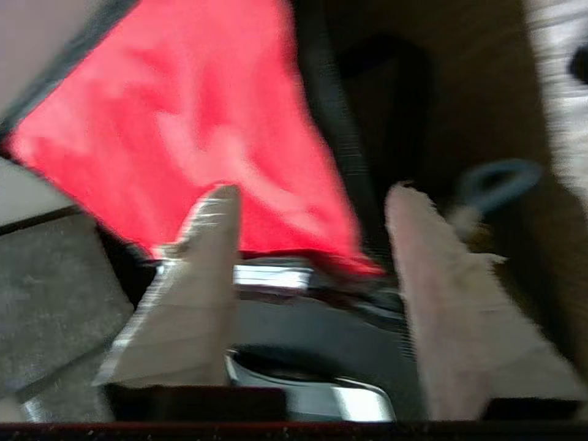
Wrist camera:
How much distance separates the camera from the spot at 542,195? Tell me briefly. It's 264 millimetres away.
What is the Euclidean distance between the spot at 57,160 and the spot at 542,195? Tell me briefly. approx 376 millimetres
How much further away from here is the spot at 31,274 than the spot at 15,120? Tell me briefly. The spot at 31,274 is farther by 346 millimetres.
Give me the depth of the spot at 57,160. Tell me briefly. The camera is 330 millimetres from the spot at 57,160.
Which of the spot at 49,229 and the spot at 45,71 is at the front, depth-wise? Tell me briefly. It looks like the spot at 45,71 is nearer.
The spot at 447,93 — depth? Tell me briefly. Looks like 286 millimetres.
